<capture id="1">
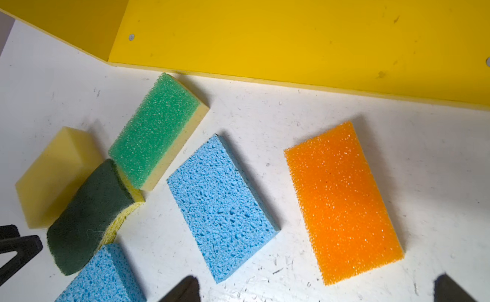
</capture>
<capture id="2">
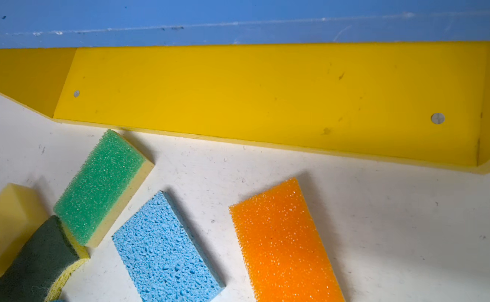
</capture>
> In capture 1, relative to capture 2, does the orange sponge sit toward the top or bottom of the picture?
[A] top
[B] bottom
A
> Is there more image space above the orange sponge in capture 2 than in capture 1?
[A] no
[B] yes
B
